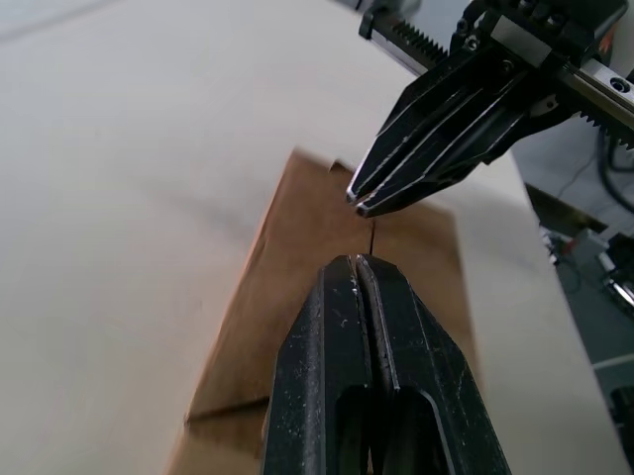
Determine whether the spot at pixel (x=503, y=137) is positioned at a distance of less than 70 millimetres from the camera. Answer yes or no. No.
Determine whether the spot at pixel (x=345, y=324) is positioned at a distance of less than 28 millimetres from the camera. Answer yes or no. No.
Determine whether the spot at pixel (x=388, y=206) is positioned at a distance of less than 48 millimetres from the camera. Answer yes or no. No.
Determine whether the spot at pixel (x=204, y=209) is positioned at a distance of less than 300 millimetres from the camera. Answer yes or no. Yes.
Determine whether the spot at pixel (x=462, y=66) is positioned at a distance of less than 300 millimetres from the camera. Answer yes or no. Yes.
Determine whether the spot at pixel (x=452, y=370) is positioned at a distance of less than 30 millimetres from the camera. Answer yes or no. No.
